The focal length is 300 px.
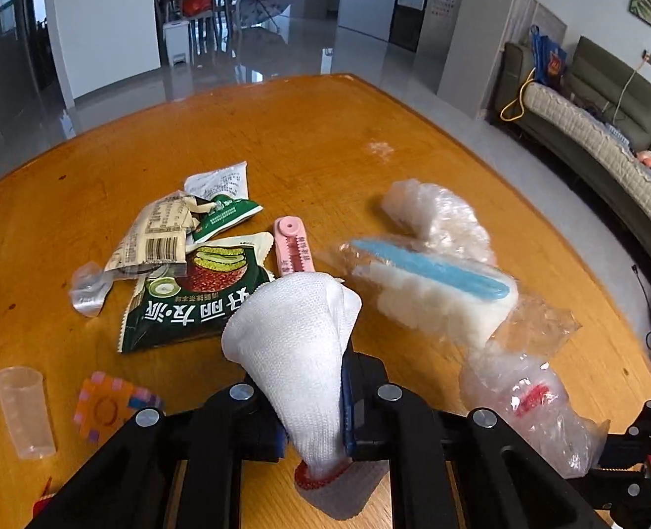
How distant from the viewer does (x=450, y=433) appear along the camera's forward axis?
66 mm

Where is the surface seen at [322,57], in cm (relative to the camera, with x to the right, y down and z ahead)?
(-1.9, -177.1, 217.6)

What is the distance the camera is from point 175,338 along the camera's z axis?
0.550 feet

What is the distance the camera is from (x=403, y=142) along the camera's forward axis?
1.220 feet

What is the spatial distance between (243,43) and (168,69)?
3.328ft

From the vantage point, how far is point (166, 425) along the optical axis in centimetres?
6.2

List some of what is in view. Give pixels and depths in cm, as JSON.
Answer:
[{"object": "green snack packet", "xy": [188, 305], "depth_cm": 17.1}, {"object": "round table", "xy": [346, 149], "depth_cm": 34.0}, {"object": "bagged sponge", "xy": [435, 292], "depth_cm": 14.2}]

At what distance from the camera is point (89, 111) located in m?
1.40

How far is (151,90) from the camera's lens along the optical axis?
1574 millimetres

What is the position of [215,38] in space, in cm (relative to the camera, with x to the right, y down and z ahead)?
(-116.7, -246.2, 248.2)

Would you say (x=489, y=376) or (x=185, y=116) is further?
(x=185, y=116)

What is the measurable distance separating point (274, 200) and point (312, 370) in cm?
21.6

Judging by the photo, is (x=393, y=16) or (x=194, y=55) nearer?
(x=194, y=55)

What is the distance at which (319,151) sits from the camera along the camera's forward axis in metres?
0.33

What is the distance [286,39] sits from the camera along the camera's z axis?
2620 millimetres

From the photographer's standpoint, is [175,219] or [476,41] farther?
[476,41]

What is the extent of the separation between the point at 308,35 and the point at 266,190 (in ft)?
11.98

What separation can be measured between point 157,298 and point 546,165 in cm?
199.2
